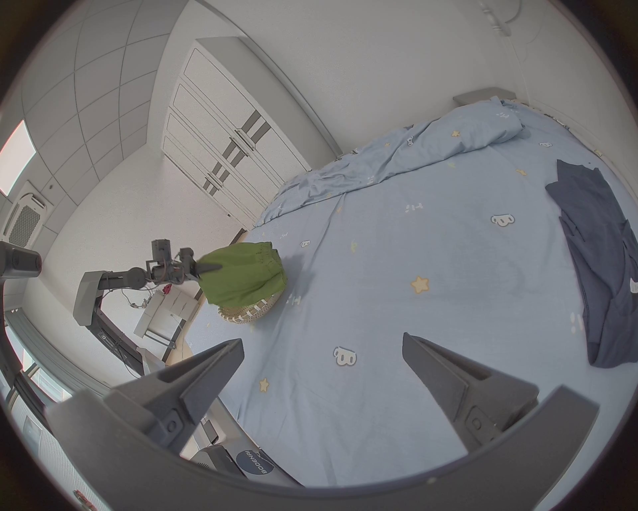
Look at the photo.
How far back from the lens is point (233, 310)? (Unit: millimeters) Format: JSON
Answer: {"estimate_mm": 528}
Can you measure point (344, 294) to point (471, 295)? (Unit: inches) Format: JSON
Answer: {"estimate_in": 10.3}
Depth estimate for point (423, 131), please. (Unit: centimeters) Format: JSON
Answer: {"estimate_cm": 55.2}
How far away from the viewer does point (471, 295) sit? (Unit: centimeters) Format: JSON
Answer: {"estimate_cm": 22.5}
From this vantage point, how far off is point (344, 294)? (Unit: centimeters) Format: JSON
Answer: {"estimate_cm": 39.9}
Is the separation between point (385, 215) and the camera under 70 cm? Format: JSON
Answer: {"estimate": true}
